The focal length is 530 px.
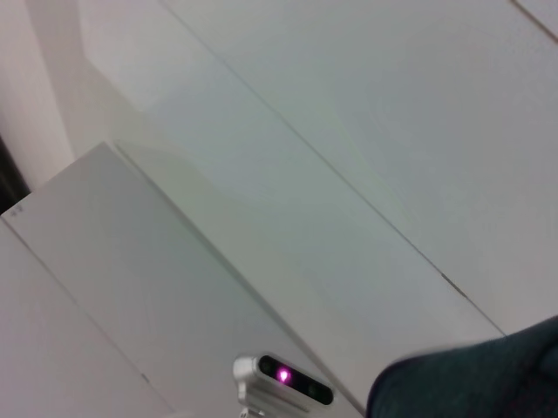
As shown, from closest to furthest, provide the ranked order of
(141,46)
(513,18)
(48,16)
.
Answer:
1. (513,18)
2. (141,46)
3. (48,16)

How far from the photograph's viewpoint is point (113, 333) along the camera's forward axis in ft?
4.70

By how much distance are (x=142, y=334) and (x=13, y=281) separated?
38.0 centimetres

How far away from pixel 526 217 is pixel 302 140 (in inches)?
13.18

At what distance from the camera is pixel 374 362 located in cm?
114.3

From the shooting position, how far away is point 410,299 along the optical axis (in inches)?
33.84

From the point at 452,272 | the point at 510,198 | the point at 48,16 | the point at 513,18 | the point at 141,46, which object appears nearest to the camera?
the point at 513,18

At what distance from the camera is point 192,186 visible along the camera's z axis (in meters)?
1.27

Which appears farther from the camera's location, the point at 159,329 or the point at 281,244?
the point at 159,329

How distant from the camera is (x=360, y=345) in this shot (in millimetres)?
1138

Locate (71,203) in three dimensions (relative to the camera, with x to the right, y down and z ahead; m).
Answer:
(-0.607, -0.021, 1.516)

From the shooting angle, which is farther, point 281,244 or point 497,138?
point 281,244

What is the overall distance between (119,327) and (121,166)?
18.16 inches

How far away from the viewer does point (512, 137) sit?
526 millimetres

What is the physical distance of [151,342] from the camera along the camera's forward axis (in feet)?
4.70

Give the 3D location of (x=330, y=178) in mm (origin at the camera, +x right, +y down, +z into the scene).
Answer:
(69, -48, 802)

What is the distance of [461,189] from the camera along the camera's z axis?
2.035 feet

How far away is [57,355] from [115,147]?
0.59 m

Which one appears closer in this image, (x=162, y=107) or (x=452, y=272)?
(x=452, y=272)

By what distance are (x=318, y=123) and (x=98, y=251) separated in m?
0.98

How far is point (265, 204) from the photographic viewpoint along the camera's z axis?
1.03 meters

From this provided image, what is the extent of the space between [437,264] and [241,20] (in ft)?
1.41

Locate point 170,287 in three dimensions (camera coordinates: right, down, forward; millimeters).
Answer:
(-319, 216, 1475)
